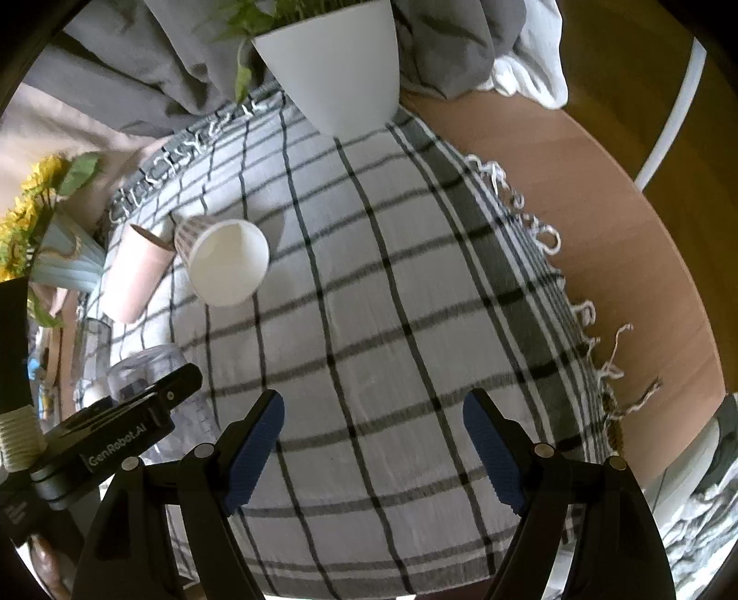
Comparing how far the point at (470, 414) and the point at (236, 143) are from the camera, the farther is the point at (236, 143).
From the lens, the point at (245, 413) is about 8 inches away.
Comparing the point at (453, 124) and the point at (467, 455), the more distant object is the point at (453, 124).
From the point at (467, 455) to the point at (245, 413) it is 7 inches.
